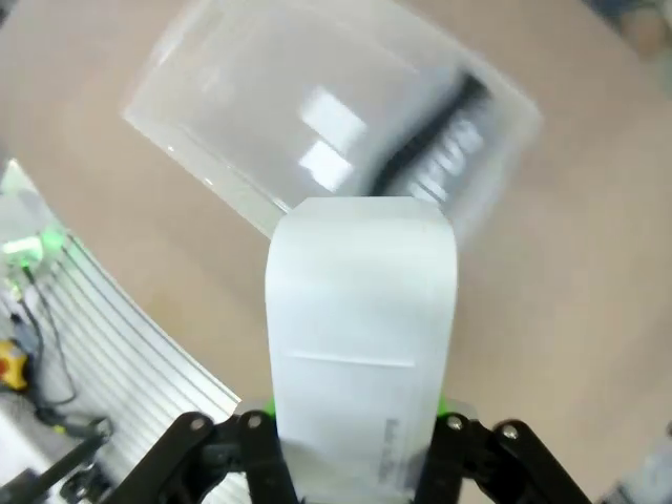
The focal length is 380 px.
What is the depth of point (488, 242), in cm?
33.8
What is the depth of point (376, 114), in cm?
33.6
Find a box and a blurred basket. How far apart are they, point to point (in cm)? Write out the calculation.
Box: pixel (362, 327), depth ≈ 8.8 cm
Blurred basket: pixel (201, 117), depth ≈ 35.6 cm
Gap across the image ≈ 21.9 cm
Depth gap = 35.6 − 8.8 = 26.8 cm
Total distance = √(gap across the image² + depth gap²) = √(21.9² + 26.8²) = 34.6 cm
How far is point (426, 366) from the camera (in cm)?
8.9
